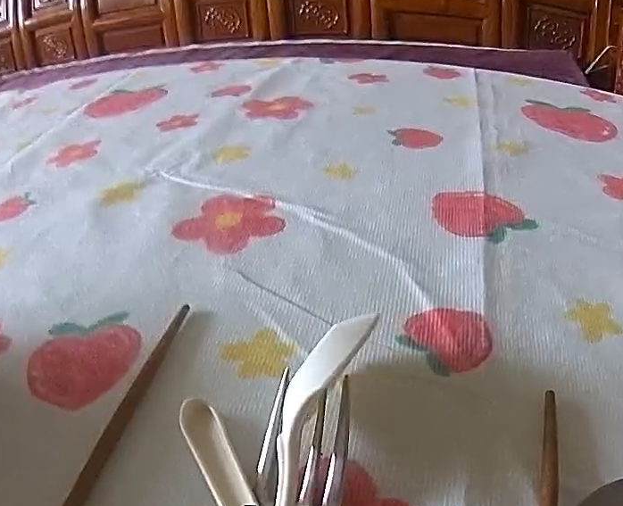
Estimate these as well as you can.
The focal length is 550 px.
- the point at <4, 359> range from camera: 8.1 in.
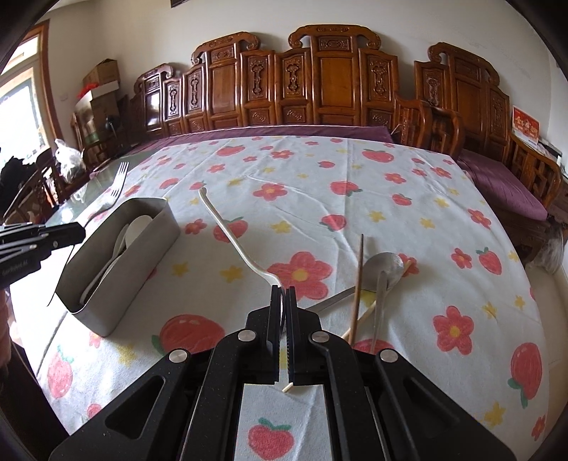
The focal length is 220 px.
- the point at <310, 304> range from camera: 8.1 in.
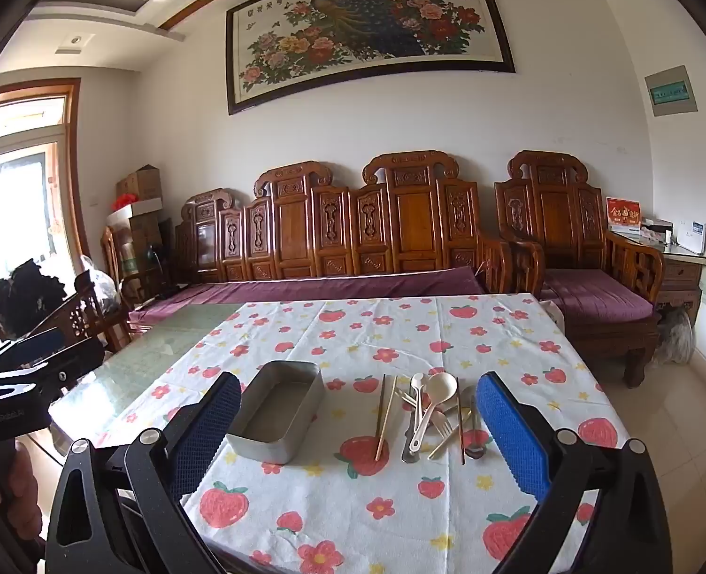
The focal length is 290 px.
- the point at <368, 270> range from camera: 62.4 in.
